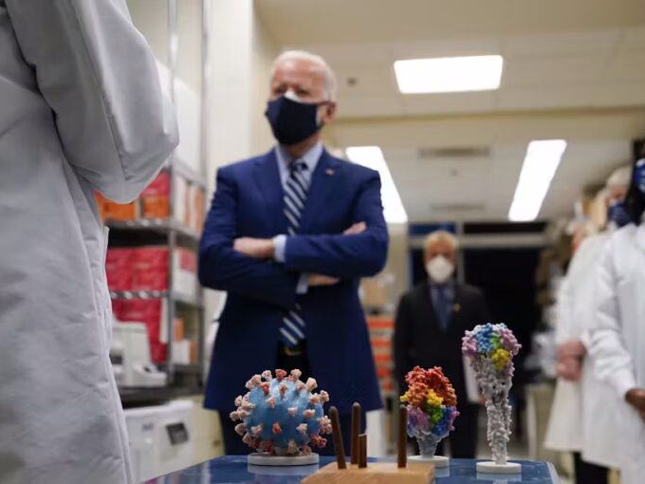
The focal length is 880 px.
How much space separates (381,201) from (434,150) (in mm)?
6133

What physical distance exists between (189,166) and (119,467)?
10.7 ft

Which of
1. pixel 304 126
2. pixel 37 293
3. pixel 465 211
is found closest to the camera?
pixel 37 293

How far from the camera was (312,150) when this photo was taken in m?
2.01

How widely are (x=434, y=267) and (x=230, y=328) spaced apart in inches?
99.6

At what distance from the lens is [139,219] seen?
4.17 metres

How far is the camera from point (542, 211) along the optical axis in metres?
8.97

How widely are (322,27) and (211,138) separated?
3.20 feet

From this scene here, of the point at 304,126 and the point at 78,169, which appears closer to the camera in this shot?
the point at 78,169

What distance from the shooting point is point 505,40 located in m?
5.47

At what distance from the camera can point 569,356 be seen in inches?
187

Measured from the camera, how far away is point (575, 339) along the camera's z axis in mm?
4757

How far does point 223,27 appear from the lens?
8.43ft

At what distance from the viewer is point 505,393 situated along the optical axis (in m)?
1.29

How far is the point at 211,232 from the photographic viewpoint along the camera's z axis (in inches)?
81.4

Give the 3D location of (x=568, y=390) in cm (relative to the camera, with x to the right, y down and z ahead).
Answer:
(136, 82, 484)

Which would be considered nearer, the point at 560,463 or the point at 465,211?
the point at 560,463

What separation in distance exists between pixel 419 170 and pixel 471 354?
7589 millimetres

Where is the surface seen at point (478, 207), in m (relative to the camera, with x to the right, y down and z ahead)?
(1.86, -0.41, 10.44)

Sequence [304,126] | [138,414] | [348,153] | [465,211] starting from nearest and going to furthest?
[304,126]
[138,414]
[348,153]
[465,211]

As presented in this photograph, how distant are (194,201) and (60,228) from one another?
11.0 feet

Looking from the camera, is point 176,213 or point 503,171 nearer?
point 176,213

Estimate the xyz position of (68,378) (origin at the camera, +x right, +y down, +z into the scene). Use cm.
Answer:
(-31, 17, 109)
